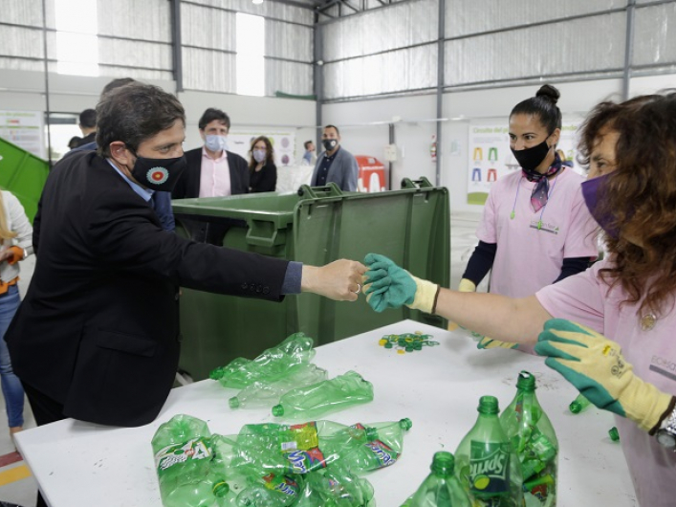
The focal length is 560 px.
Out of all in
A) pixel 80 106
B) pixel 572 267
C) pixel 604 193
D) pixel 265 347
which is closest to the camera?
pixel 604 193

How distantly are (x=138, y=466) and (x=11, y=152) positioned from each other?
5.93 metres

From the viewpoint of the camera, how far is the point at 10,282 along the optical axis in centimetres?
282

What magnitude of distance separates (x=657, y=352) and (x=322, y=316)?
82.3 inches

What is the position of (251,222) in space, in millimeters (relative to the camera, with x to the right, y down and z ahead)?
(-452, -163, 2942)

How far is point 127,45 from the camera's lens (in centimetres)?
1215

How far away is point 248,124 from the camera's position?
1397cm

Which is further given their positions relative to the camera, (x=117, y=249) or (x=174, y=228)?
(x=174, y=228)

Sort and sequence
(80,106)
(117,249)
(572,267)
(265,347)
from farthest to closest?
(80,106) → (265,347) → (572,267) → (117,249)

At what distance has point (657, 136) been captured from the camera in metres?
1.05

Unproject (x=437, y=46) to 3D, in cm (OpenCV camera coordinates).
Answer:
(225, -469, 1275)

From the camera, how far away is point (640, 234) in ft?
3.56

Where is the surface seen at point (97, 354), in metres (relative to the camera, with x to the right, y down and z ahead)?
(-0.65, 0.27, 1.51)

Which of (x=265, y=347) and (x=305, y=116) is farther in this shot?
(x=305, y=116)

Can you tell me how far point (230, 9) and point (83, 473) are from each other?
14003 mm

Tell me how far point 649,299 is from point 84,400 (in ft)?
4.56

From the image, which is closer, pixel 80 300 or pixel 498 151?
pixel 80 300

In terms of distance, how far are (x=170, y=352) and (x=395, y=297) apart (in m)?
0.68

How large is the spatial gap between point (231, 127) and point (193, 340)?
10822 millimetres

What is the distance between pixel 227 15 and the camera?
13.6 metres

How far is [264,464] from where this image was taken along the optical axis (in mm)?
1253

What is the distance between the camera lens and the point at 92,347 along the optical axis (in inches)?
59.7

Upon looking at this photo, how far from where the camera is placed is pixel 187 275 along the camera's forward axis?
60.3 inches
